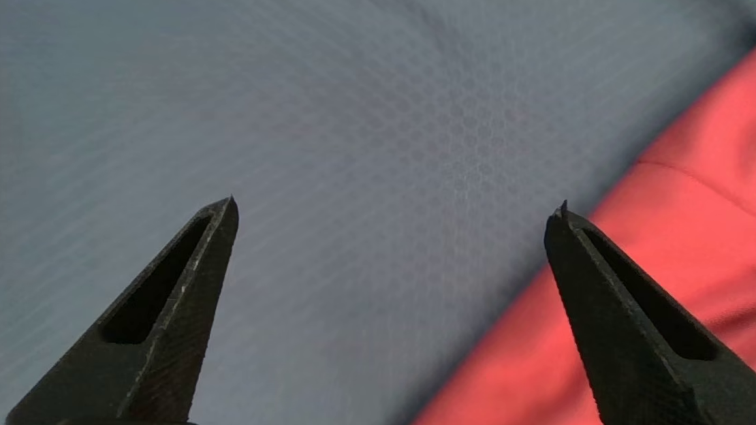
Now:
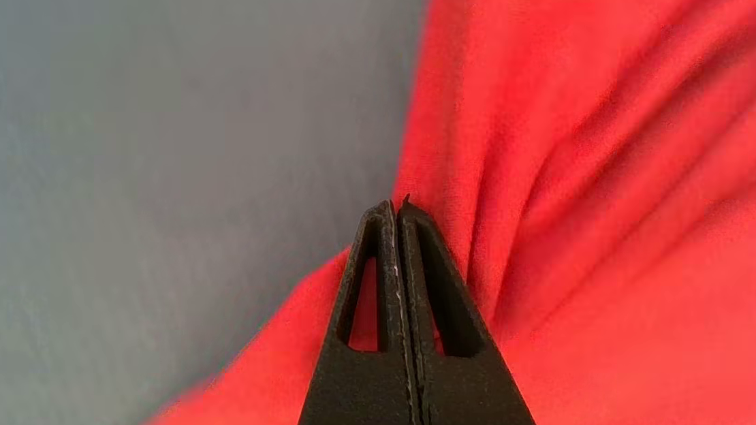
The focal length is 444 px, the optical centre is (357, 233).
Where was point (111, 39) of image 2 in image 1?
[405, 207]
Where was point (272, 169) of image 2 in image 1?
[485, 313]
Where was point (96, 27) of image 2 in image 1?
[398, 197]
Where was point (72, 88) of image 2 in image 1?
[366, 230]
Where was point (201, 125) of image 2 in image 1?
[448, 275]
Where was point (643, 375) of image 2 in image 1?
out of view
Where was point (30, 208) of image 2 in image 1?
[301, 304]
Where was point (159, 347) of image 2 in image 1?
[362, 424]
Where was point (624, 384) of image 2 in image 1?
out of view
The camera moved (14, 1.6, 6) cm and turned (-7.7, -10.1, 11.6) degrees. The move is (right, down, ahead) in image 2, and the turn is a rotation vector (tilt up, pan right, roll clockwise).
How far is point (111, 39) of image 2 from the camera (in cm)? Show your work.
Match in image 1: (405, 207)
Lens distortion: small
Corrected for the turn = (405, 207) rotated by (7.7, 10.1, -11.6) degrees = (475, 127)
Shift in x = 475 - 111 = 364 px
Pixels from centre = 475 - 357 = 118 px
Depth = (focal length * move right - pixels from centre * move ahead) / shift = (444 * 14 - 118 * 6) / 364 = (6216 - 708) / 364 = 5508 / 364 = 15.1 cm
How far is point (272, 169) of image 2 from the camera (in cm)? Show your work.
Match in image 1: (485, 313)
Lens distortion: small
Corrected for the turn = (485, 313) rotated by (7.7, 10.1, -11.6) degrees = (581, 219)
Shift in x = 581 - 272 = 309 px
Pixels from centre = 581 - 357 = 224 px
Depth = (focal length * move right - pixels from centre * move ahead) / shift = (444 * 14 - 224 * 6) / 309 = (6216 - 1344) / 309 = 4872 / 309 = 15.8 cm
